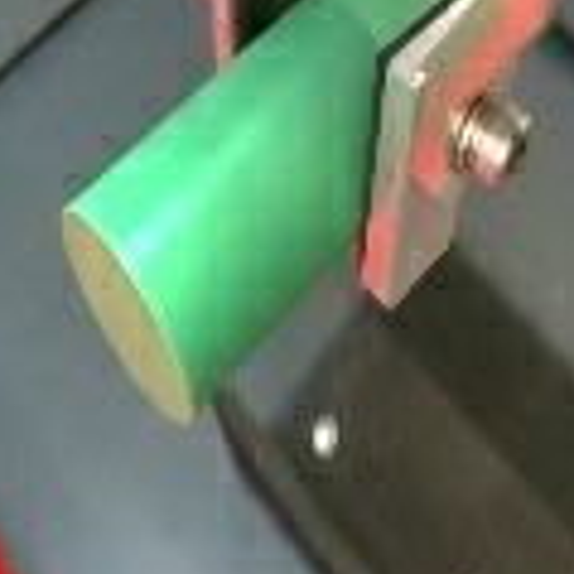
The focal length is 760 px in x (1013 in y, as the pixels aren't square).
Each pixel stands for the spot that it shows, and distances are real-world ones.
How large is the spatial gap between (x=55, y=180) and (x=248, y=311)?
0.897 ft

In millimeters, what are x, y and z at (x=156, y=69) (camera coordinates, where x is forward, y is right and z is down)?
(392, -67, -84)

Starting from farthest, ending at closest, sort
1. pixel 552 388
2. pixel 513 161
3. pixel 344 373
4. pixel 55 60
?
pixel 55 60
pixel 344 373
pixel 552 388
pixel 513 161

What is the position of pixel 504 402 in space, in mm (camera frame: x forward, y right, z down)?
(294, 85, 34)

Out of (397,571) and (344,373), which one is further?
(344,373)

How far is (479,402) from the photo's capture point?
0.299 metres

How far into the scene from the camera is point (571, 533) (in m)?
0.283

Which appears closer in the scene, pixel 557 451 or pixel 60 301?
pixel 557 451

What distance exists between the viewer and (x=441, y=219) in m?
0.140

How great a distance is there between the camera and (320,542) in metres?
0.242

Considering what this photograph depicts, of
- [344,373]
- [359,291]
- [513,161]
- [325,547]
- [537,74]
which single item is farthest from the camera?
[537,74]

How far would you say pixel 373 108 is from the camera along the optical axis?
136 mm

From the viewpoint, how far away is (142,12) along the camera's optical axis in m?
0.407

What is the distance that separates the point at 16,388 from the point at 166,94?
133 mm

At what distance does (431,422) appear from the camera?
30.5cm

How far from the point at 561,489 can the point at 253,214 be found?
0.205 metres

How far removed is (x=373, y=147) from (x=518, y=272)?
0.215 metres

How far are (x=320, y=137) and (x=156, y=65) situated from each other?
281 mm

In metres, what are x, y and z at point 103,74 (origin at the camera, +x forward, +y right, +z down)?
(0.394, -0.095, -0.082)

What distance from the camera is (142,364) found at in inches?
5.11

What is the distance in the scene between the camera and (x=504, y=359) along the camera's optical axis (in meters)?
0.291

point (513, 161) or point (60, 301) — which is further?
point (60, 301)

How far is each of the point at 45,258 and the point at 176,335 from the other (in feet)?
0.853
